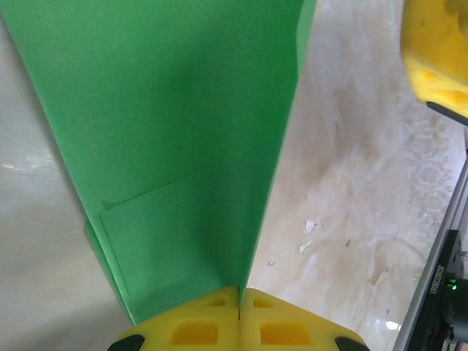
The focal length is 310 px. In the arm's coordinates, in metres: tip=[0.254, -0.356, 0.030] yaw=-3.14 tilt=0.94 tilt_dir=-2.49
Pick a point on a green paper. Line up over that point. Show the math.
Green paper: pixel (166, 94)
Going straight down, the gripper lands at: (205, 294)
Offset right in the picture: about -0.019 m
Offset up in the picture: about 0.063 m
Picture right, in the arm's axes = (cos(yaw), sin(yaw)) = (cos(-3.14), sin(-3.14)) = (-1.000, -0.002)
Picture up, in the arm's axes = (-sin(yaw), cos(yaw)) = (0.002, -1.000)
Move = offset right * picture right + offset up * picture up = -0.019 * (-1.000, -0.002) + 0.063 * (0.002, -1.000) = (0.019, -0.063) m
New position = tip + move = (0.254, -0.356) + (0.019, -0.063) = (0.273, -0.419) m
Distance to move = sqrt(0.019^2 + (-0.063)^2) = 0.066 m
Lined up before the move (within 0.02 m)? 0.066 >= 0.02, so no
